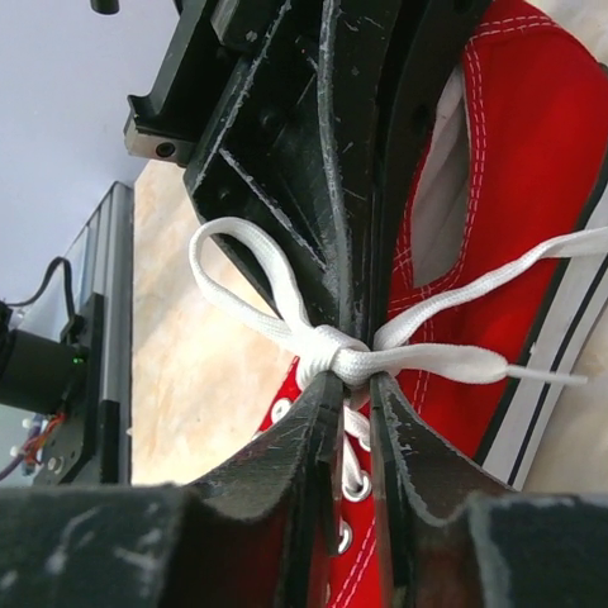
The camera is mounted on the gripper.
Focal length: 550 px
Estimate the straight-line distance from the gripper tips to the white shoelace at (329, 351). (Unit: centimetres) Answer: It's 1.5 centimetres.
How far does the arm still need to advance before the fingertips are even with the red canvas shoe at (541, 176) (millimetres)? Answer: Approx. 48 millimetres.
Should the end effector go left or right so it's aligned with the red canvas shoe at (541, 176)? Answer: Right, I think.
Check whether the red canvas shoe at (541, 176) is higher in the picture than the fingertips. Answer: Yes.
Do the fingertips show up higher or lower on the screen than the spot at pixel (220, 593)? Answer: The fingertips are higher in the frame.
